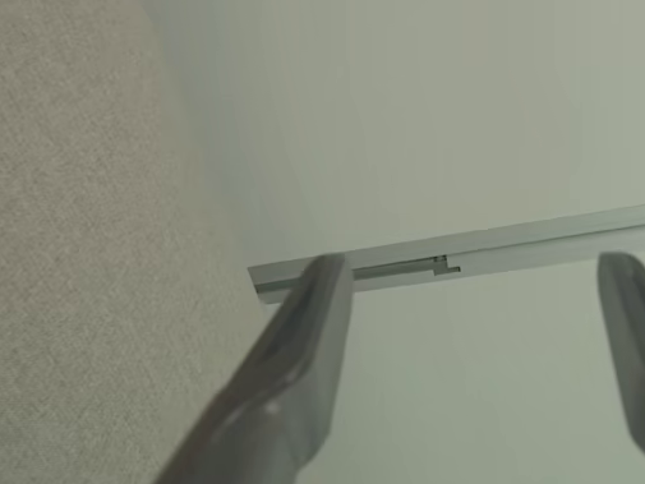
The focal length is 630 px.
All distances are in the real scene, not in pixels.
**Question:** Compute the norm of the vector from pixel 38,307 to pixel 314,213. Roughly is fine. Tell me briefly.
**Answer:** Straight line: 530 millimetres.

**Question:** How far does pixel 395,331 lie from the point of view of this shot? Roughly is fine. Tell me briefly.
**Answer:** It's about 856 millimetres away.

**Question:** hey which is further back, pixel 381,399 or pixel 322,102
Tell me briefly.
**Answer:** That would be pixel 381,399.

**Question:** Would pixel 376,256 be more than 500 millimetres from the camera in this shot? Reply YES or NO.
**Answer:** YES

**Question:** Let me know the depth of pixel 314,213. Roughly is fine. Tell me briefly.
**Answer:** 776 millimetres.

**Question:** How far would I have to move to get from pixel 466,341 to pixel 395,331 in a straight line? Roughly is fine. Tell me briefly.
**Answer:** Approximately 99 millimetres.

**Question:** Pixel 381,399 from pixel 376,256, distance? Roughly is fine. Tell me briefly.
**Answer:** Just about 237 millimetres.

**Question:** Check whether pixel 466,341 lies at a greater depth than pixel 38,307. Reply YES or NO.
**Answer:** YES

